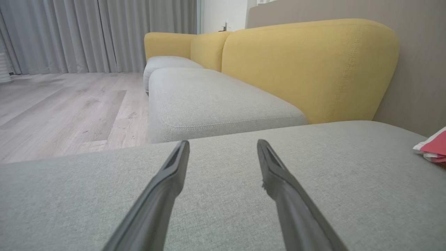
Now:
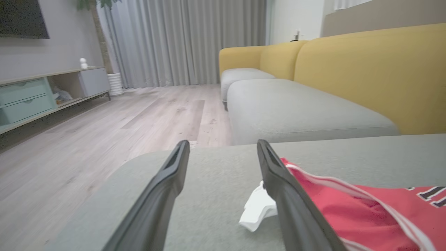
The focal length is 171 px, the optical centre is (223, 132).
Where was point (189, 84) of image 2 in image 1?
[109, 71]
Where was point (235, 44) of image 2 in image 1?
[164, 30]
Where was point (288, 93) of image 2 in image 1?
[209, 82]
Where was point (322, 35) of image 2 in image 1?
[246, 27]
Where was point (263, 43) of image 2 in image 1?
[194, 32]
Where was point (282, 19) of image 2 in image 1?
[211, 8]
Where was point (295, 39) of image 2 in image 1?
[223, 29]
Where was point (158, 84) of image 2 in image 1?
[66, 70]
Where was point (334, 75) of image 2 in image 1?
[254, 67]
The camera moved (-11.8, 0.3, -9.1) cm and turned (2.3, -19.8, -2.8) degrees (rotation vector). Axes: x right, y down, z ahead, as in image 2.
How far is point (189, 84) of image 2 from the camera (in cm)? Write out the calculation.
Same point in image 1: (109, 71)
Lens distortion: small
Corrected for the turn = (109, 71) rotated by (-2.3, 19.8, 2.8) degrees = (184, 83)
Disparity in x = 184 - 189 = -5 px, too small to triangulate
Depth by eye ≈ 364.6 cm
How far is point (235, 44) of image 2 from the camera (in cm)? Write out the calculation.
Same point in image 1: (164, 30)
Lens distortion: small
Corrected for the turn = (164, 30) rotated by (-2.3, 19.8, 2.8) degrees = (230, 43)
Disparity in x = 230 - 235 = -5 px, too small to triangulate
Depth by eye ≈ 340.1 cm
